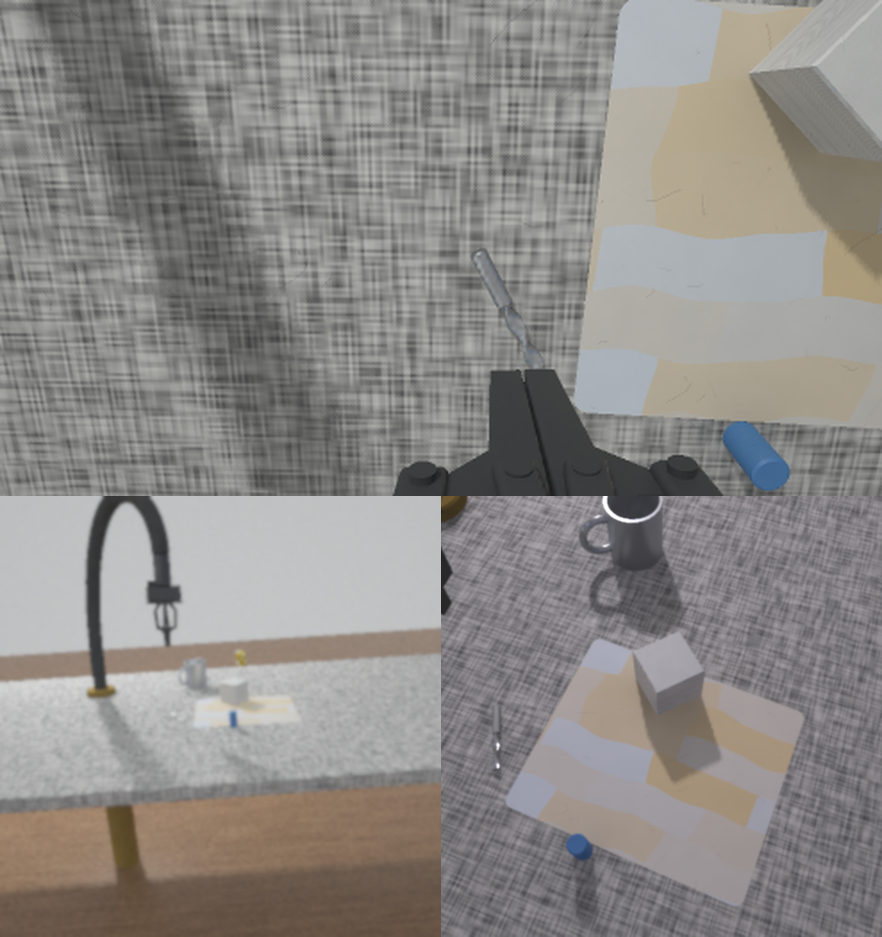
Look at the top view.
Q1. Do I correct left or right to get aligned with the cylinder?
A1. right

Q2. How far is the drill bit from the end of the gripper fingers?
A2. 173 mm from the fingertips.

Q3. Is the tool tip left of the block?
A3. yep

Q4. fingertips to the block, forward component along the tool axis only?
A4. Roughly 118 mm ahead of the tips.

